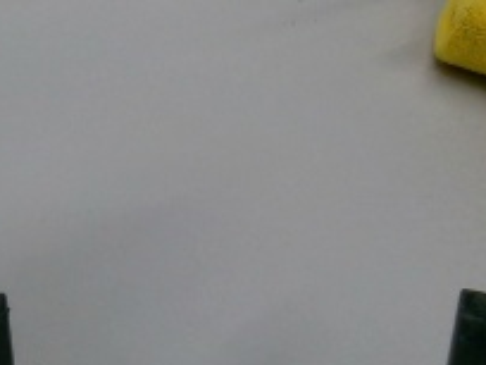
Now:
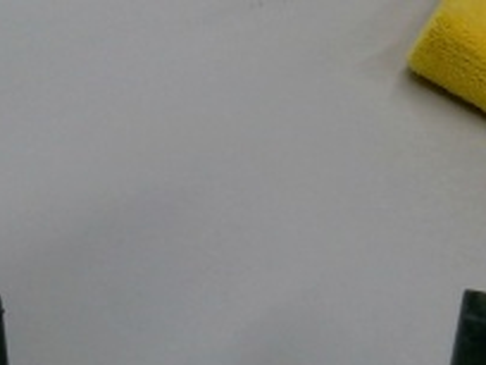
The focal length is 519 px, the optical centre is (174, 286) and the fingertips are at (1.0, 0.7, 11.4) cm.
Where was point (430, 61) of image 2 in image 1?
[464, 47]
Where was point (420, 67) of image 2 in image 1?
[454, 56]
